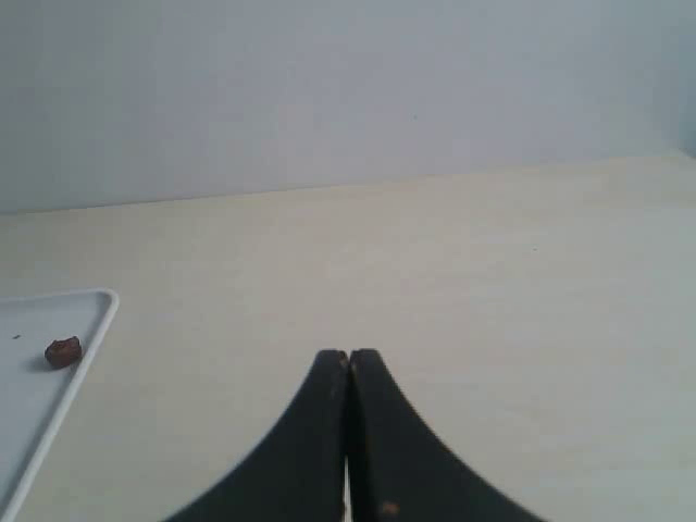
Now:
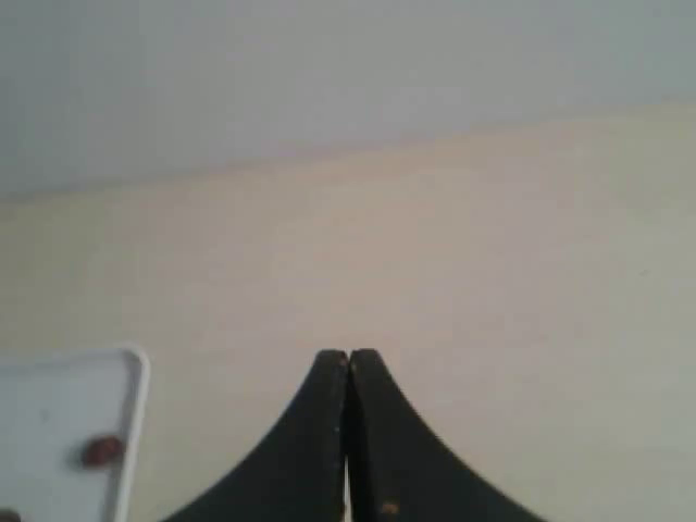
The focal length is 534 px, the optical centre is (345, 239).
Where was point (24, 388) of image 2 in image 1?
[0, 319]
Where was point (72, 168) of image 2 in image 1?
[84, 182]
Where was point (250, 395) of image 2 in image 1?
[204, 320]
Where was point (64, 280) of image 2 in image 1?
[55, 259]
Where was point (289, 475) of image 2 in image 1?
on the gripper
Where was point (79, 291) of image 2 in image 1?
[67, 266]
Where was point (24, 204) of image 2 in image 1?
[32, 218]
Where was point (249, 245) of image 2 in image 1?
[221, 241]
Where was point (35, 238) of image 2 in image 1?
[35, 237]
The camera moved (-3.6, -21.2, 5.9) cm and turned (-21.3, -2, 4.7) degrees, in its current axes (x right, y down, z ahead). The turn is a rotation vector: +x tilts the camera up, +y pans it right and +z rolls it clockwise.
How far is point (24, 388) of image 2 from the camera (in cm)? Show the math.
In image 1: (0, 319)
Lens distortion: small
With the camera's turn undone = (0, 319) rotated by (21.3, 2, -4.7) degrees = (24, 146)
Disparity in y = 146 − 388 = -242 px
Pixels from centre = 146 − 239 = -93 px
Depth = (focal length × move down − pixels from centre × move ahead) ÷ disparity = (534 × (-21.2) − (-93) × 5.9) ÷ (-242) = (-11320.8 − (-548.7)) ÷ (-242) = -10772.1 ÷ (-242) = 44.5 cm
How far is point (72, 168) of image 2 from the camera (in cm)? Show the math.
In image 1: (84, 182)
Lens distortion: small
With the camera's turn undone = (84, 182) rotated by (21.3, 2, -4.7) degrees = (67, -10)
Disparity in y = -10 − 168 = -178 px
Pixels from centre = -10 − 239 = -249 px
Depth = (focal length × move down − pixels from centre × move ahead) ÷ disparity = (534 × (-21.2) − (-249) × 5.9) ÷ (-178) = (-11320.8 − (-1469.1)) ÷ (-178) = -9851.7 ÷ (-178) = 55.3 cm
